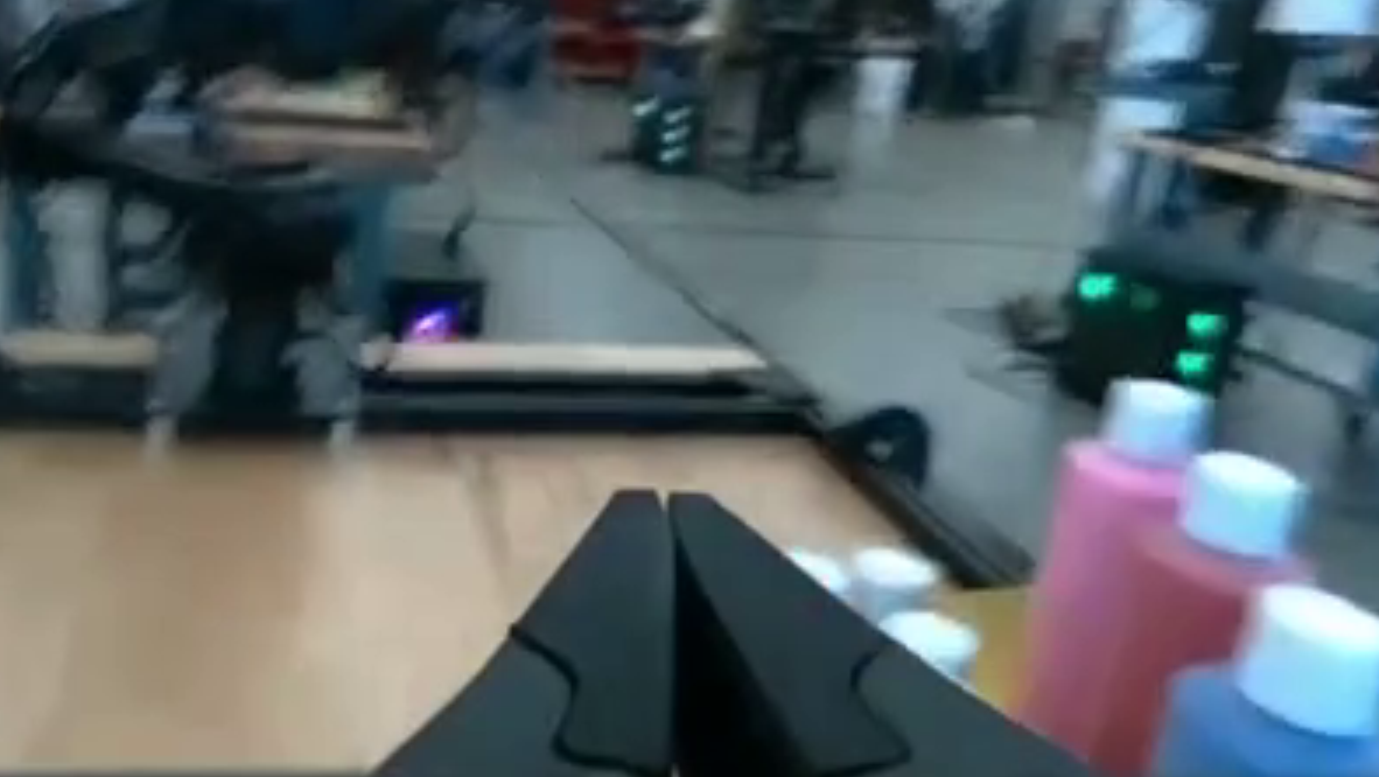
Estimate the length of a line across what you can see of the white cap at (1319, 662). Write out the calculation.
True size ~ 3.0 cm
Edges: (1298, 727), (1341, 598)
Apparent size = sqrt((1341 - 1298)**2 + (727 - 598)**2) = 136 px
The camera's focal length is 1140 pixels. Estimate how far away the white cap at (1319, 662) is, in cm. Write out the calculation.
Distance from the camera = focal length * true size / apparent size = 1140 * 3.0 / 136 = 25.1 cm
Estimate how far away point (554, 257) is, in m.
4.656
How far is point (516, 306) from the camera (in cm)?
396.5
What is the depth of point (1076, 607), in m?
0.403
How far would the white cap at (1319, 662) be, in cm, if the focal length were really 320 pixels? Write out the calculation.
Distance from the camera = focal length * true size / apparent size = 320 * 3.0 / 136 = 7.1 cm
